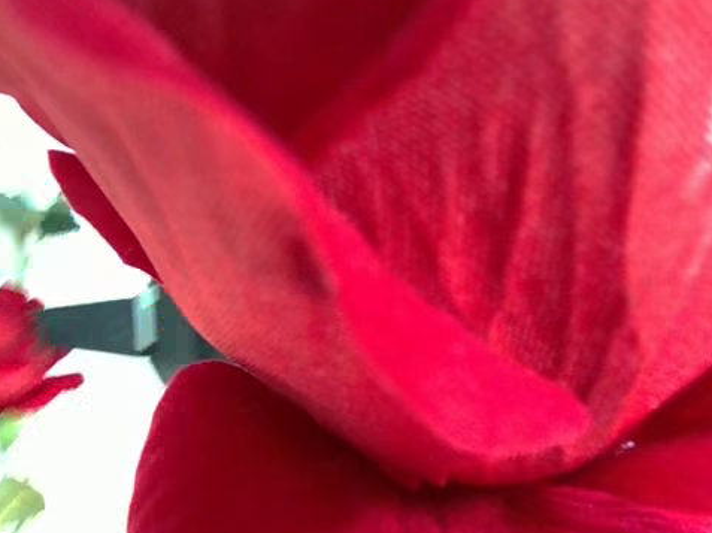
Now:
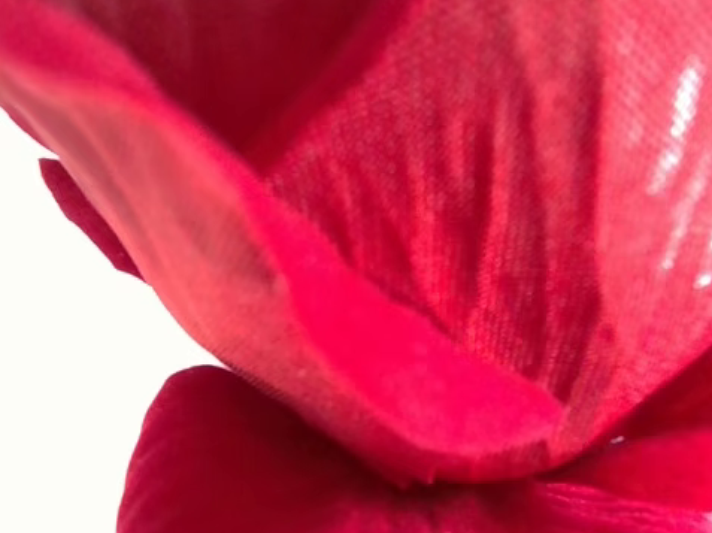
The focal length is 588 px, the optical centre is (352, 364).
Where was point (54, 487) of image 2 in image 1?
[121, 433]
